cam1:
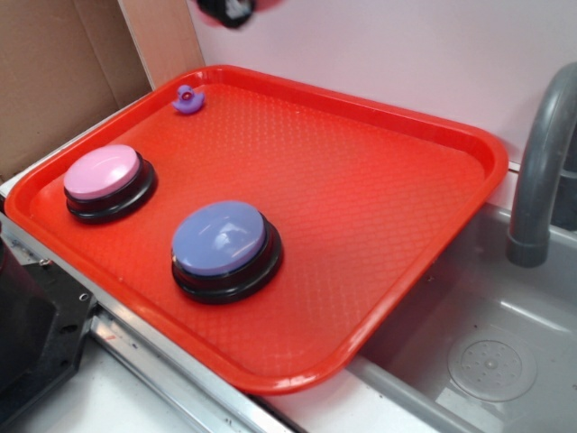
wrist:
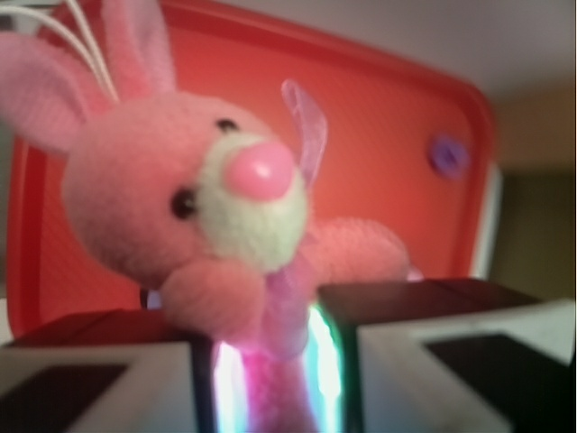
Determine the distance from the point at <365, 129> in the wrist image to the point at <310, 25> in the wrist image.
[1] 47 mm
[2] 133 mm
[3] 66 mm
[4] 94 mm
4
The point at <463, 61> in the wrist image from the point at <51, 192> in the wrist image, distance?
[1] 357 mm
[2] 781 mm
1
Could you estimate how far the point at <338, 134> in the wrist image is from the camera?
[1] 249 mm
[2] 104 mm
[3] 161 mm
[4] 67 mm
1
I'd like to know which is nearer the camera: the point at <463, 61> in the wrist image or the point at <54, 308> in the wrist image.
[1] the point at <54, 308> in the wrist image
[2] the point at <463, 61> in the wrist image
1
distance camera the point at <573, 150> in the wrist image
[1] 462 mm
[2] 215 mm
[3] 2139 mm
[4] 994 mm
2
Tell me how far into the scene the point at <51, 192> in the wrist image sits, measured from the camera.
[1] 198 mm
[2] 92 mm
1
